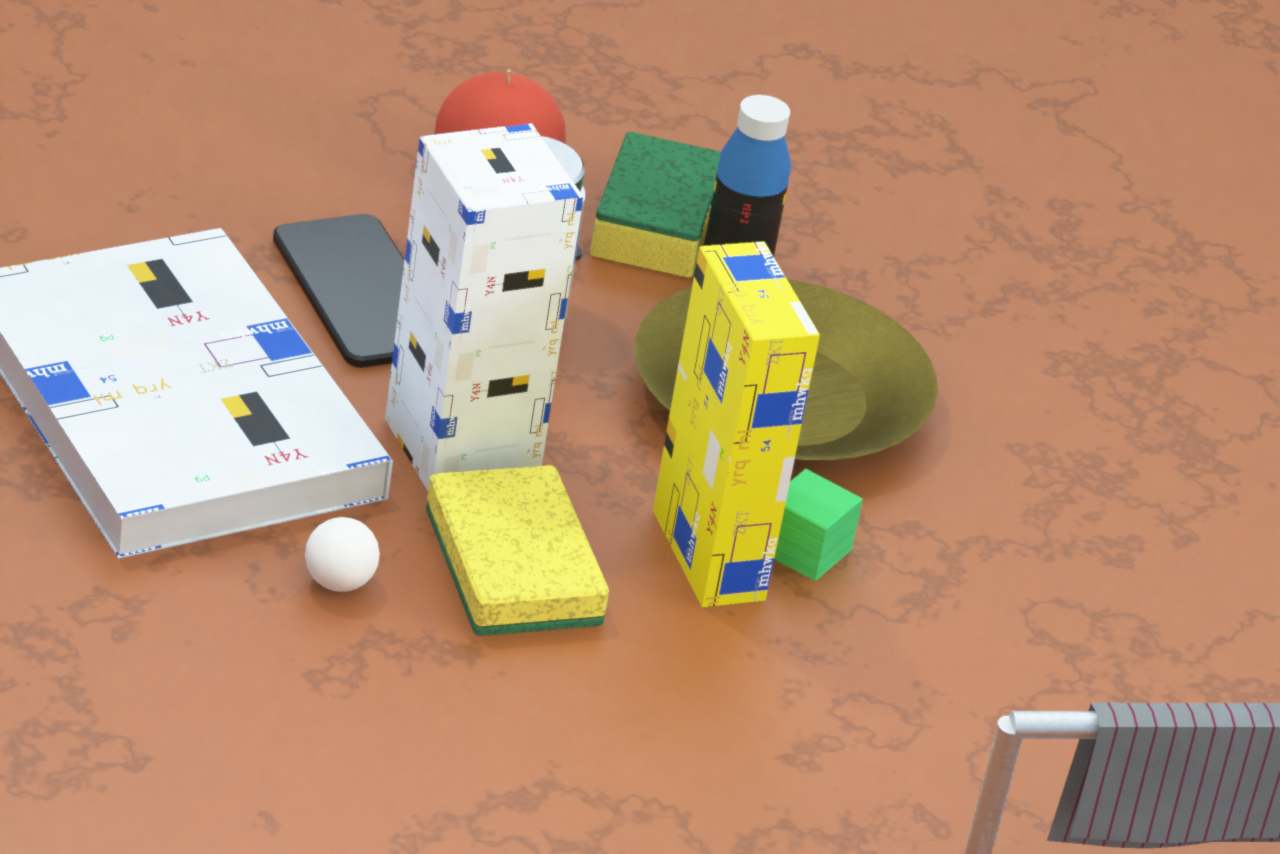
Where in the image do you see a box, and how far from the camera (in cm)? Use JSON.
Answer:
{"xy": [482, 301], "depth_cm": 205.8}

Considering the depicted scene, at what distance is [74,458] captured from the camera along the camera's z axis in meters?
2.086

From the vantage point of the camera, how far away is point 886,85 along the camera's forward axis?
8.389ft

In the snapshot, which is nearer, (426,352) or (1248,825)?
(1248,825)

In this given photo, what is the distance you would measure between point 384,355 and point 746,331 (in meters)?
0.312

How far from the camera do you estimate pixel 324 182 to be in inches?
93.28

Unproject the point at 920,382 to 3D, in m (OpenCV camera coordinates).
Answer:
(0.166, -0.026, 2.250)

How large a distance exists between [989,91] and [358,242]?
498 mm

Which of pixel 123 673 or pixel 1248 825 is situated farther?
pixel 123 673

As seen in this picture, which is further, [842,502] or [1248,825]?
[842,502]

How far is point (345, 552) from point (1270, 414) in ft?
2.014

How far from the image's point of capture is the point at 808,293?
7.568 ft

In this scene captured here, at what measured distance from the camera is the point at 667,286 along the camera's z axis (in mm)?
2330

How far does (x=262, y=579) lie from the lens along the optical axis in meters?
2.053

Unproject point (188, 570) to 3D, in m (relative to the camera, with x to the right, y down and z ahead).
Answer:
(-0.244, 0.077, 2.050)

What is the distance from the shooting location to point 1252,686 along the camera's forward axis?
6.879ft

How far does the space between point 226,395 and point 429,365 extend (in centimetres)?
12.1

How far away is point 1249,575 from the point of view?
7.143 ft
